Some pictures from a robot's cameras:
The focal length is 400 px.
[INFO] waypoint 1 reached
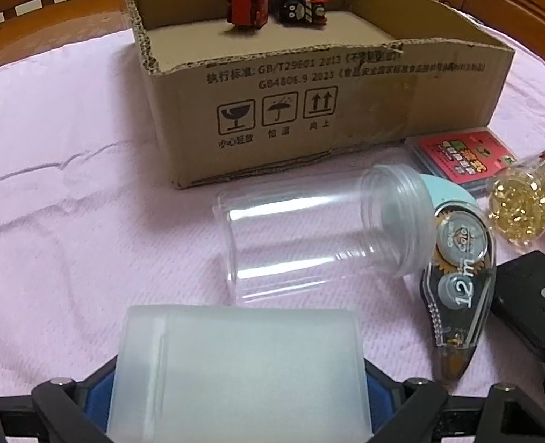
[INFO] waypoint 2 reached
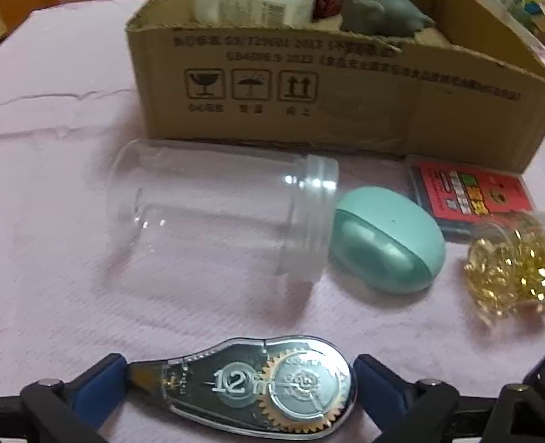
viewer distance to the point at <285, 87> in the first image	19.7 cm
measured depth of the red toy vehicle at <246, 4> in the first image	33.0 cm
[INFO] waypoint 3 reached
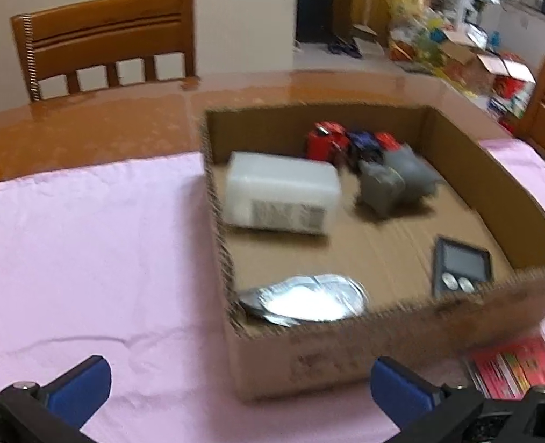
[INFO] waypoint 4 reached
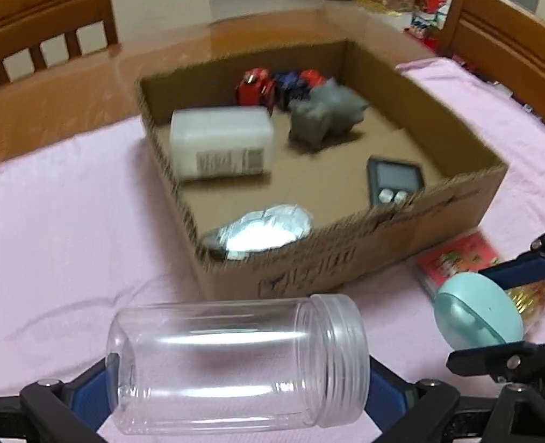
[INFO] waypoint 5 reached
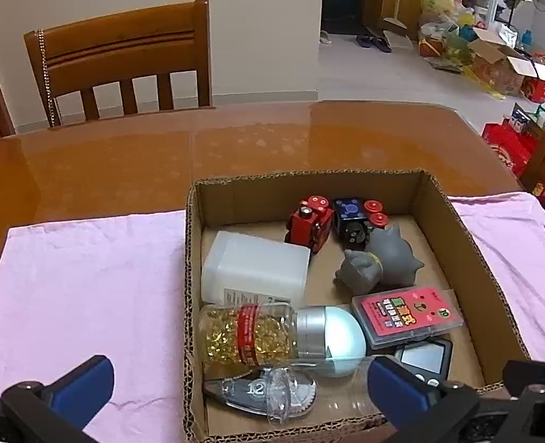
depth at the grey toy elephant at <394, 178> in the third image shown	31.4 cm
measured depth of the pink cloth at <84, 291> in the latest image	35.8 cm
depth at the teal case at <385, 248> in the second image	16.8 cm
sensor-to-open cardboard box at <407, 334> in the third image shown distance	20.2 cm
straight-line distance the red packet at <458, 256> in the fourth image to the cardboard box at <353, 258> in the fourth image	10.6 cm
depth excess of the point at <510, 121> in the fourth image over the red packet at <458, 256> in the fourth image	15.4 cm
